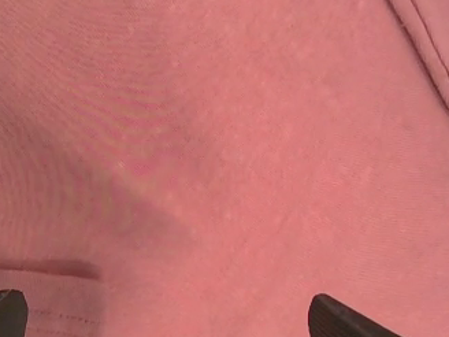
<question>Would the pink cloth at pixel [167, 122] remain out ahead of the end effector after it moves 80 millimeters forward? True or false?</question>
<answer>False</answer>
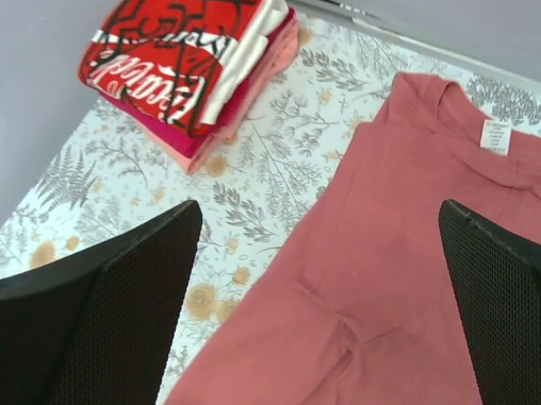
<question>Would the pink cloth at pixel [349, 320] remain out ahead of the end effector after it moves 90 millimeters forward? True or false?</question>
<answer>False</answer>
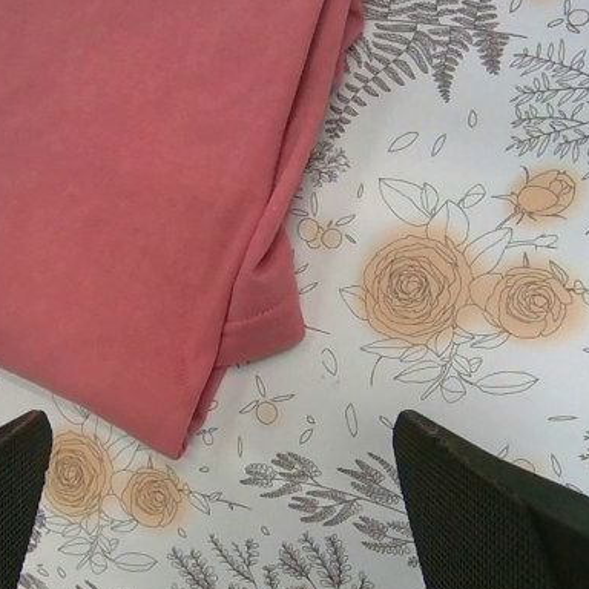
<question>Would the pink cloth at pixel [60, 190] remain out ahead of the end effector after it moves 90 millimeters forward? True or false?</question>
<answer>True</answer>
